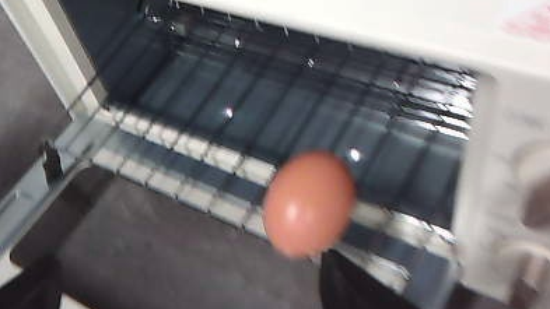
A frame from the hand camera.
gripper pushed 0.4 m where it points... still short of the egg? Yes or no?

no

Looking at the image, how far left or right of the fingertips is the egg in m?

0.064 m to the right

